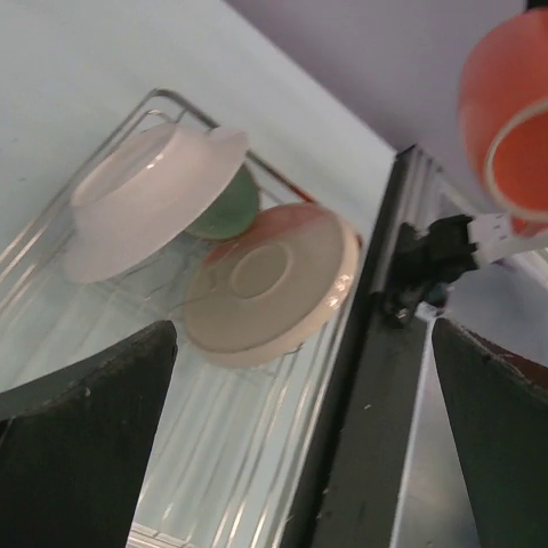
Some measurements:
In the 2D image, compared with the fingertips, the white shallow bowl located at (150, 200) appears higher.
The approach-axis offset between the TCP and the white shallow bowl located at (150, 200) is 19.6 cm.
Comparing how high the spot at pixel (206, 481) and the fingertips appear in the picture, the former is lower.
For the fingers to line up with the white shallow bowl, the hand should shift 12.5 cm left.
